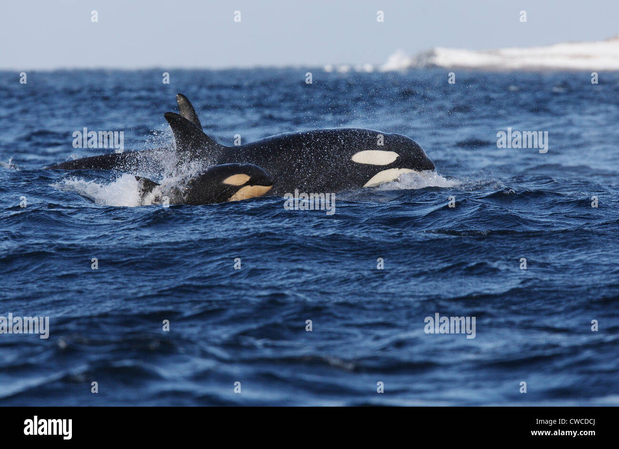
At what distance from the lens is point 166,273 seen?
25.2 ft

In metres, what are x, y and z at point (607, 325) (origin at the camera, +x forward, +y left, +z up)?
(6.11, -2.53, -0.85)

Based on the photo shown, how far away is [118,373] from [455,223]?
5.77 metres

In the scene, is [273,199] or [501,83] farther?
[501,83]

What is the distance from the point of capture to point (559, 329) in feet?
19.8

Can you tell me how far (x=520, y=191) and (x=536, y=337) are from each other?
6778 mm

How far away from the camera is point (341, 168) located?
12062mm

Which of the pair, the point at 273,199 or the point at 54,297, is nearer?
the point at 54,297

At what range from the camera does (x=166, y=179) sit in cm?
1164

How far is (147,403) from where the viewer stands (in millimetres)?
4910

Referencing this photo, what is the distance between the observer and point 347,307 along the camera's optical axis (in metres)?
6.60

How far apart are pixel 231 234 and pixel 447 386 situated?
181 inches

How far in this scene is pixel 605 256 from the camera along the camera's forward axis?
8.11 meters

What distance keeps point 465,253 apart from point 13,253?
5.32 meters

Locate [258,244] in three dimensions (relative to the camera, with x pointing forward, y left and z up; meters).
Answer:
(8.77, 0.62, -0.24)

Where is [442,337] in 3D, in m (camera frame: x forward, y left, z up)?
(5.96, -1.10, -0.94)

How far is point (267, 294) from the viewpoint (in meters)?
6.95

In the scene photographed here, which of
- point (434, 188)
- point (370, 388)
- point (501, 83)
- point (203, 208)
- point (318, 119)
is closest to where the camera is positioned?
point (370, 388)

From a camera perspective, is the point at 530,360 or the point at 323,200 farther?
the point at 323,200

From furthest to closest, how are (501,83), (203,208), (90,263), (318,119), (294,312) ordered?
(501,83)
(318,119)
(203,208)
(90,263)
(294,312)

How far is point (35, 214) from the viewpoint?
10727mm

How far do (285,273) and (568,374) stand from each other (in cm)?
329

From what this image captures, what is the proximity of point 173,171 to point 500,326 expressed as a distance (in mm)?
7127
